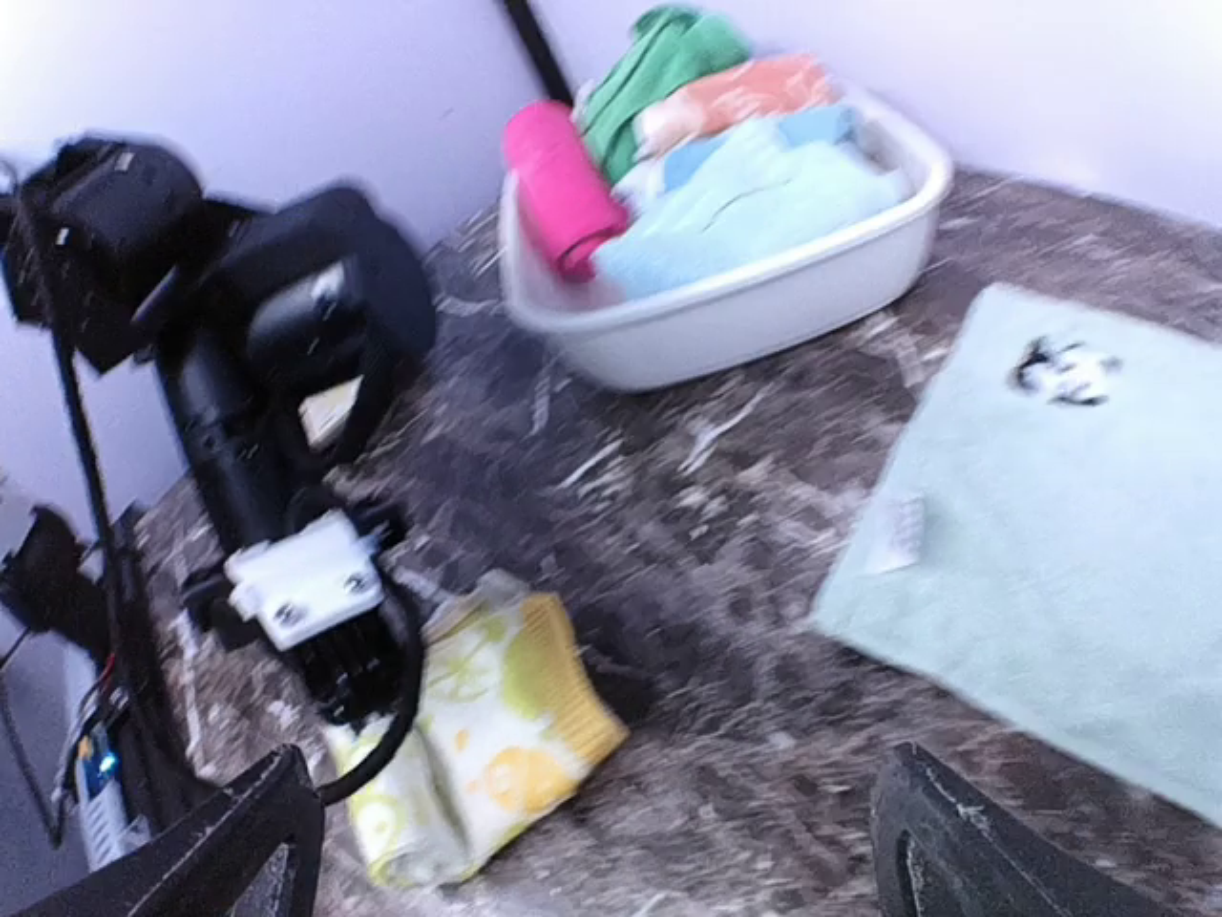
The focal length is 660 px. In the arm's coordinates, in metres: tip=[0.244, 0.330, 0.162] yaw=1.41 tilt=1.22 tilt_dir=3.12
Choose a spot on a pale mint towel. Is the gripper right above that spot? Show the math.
Pale mint towel: pixel (1058, 602)
Going straight down, the gripper lands at: (754, 877)
Gap right in the picture ≈ 0.141 m
Gap up in the picture ≈ 0.078 m
Picture right, in the arm's axes = (cos(yaw), sin(yaw)) = (cos(1.41), sin(1.41)) = (0.160, 0.987)
Picture up, in the arm's axes = (-sin(yaw), cos(yaw)) = (-0.987, 0.160)
Move = gap right × picture right + gap up × picture up = 0.141 × (0.160, 0.987) + 0.078 × (-0.987, 0.160) = (-0.054, 0.152) m
Target = tip + move = (0.244, 0.330) + (-0.054, 0.152) = (0.190, 0.482) m
Distance to move = √((-0.054)² + 0.152²) = 0.161 m
Lined up (within 0.02 m)? 0.161 ≥ 0.02, so no
